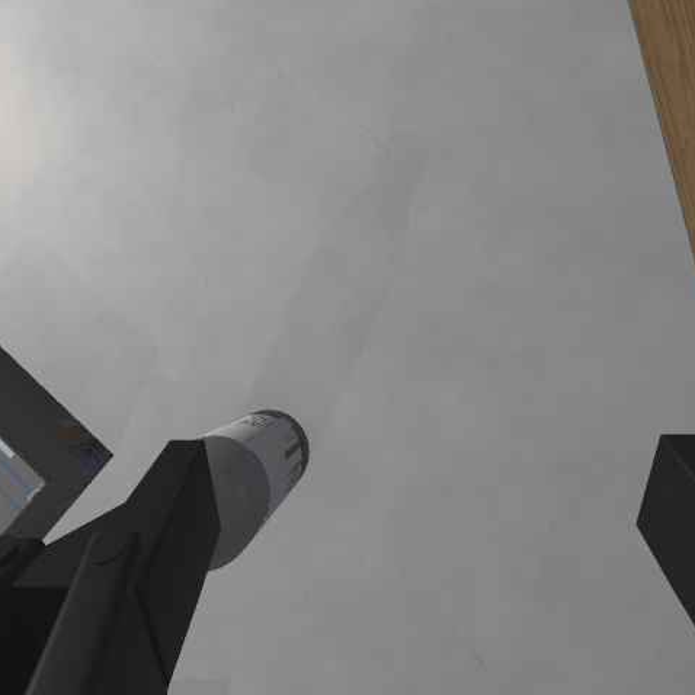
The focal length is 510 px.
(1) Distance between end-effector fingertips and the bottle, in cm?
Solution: 15.5 cm
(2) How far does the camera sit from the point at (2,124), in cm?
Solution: 38.5 cm
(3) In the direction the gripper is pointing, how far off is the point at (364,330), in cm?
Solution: 23.2 cm
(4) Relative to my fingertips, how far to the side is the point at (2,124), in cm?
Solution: left: 29.0 cm
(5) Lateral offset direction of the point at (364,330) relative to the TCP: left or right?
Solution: left
